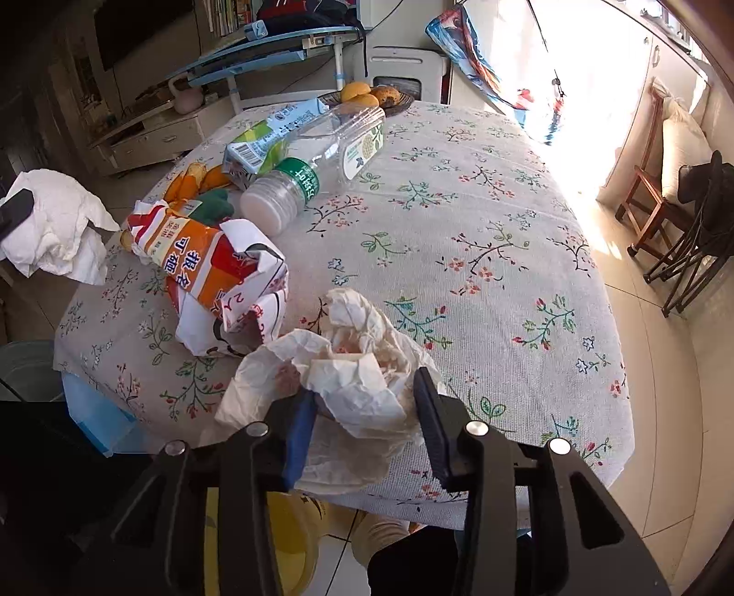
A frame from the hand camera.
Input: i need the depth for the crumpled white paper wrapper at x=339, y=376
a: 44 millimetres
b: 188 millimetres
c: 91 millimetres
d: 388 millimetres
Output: c
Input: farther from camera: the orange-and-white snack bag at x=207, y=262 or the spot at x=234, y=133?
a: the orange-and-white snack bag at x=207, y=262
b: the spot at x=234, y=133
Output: b
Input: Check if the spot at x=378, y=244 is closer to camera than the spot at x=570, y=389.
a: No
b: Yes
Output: a
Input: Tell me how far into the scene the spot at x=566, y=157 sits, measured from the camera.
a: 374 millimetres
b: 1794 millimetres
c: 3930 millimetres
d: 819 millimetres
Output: d
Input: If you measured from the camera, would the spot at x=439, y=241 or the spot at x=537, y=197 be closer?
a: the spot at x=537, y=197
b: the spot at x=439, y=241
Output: b
